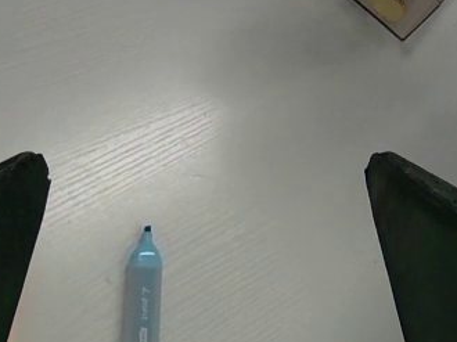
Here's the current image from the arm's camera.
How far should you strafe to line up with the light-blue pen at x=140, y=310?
Something like 5.1 cm left.
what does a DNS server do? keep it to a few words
Translates domain names to IP addresses
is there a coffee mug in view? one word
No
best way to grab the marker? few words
Pinch the barrel, avoid the tip
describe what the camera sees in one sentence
A light-blue marker with a dark tip lies on a pale tabletop between two black gripper fingers, with the corner of another object at the top right.
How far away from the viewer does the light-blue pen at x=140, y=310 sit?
Roughly 35.5 cm.
